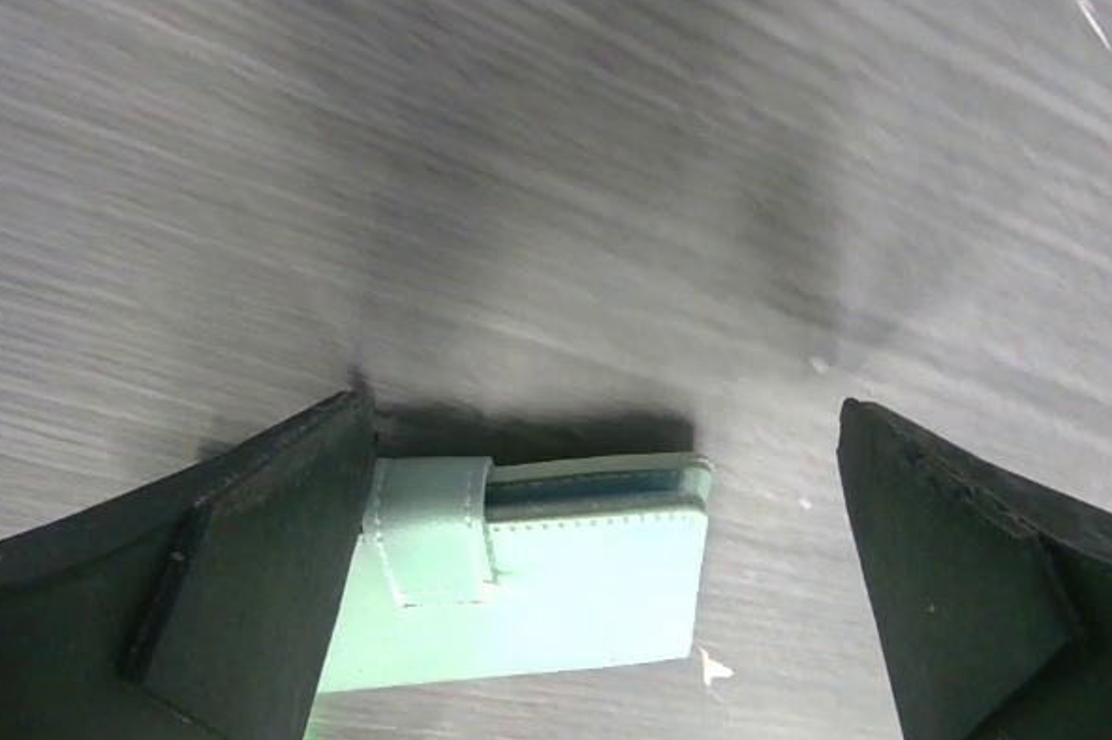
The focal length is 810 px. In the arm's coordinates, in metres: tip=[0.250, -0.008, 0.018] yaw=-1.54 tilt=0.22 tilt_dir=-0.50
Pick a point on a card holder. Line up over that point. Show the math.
Card holder: pixel (573, 579)
Where the gripper would land: (597, 382)
Error right in the image ≈ -0.007 m
Error up in the image ≈ -0.038 m
Image right, in the arm's axes = (cos(yaw), sin(yaw)) = (cos(-1.54), sin(-1.54)) = (0.031, -1.000)
Image up, in the arm's axes = (-sin(yaw), cos(yaw)) = (1.000, 0.031)
Move = error right × image right + error up × image up = -0.007 × (0.031, -1.000) + (-0.038) × (1.000, 0.031) = (-0.038, 0.006) m
Goal = tip + move = (0.250, -0.008) + (-0.038, 0.006) = (0.212, -0.002) m
Distance to move = √((-0.038)² + 0.006²) = 0.038 m
Lined up already (within 0.02 m)? 0.038 ≥ 0.02, so no
